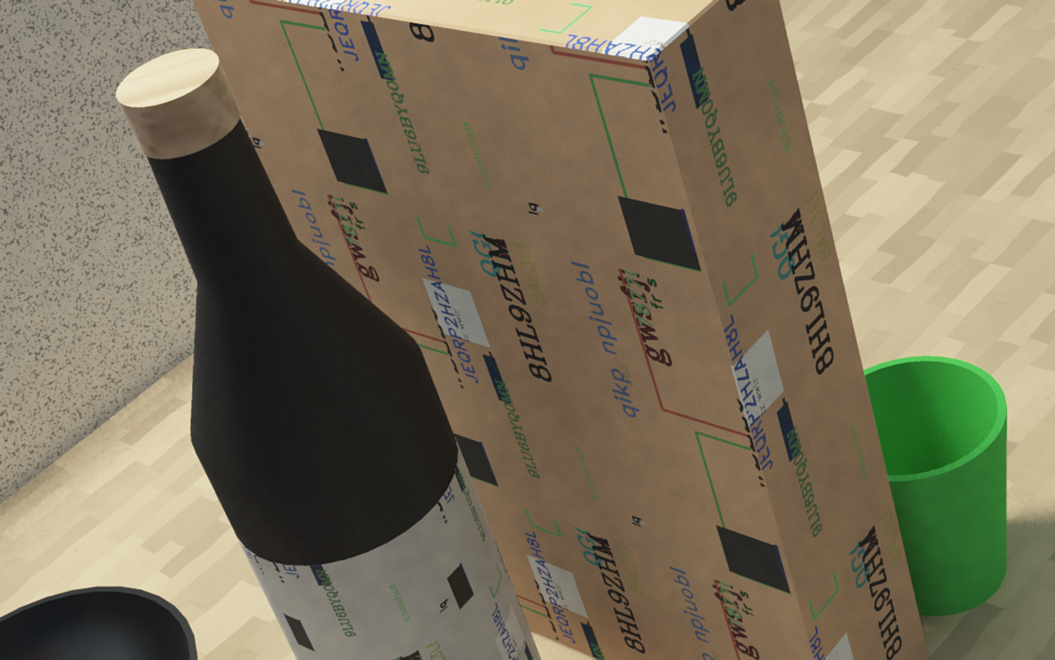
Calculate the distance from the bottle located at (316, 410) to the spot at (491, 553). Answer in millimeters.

97 millimetres.

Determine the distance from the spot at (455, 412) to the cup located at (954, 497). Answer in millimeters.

176 millimetres.

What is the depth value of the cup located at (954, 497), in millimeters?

677 millimetres.

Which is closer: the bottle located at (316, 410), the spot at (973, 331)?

The bottle located at (316, 410).

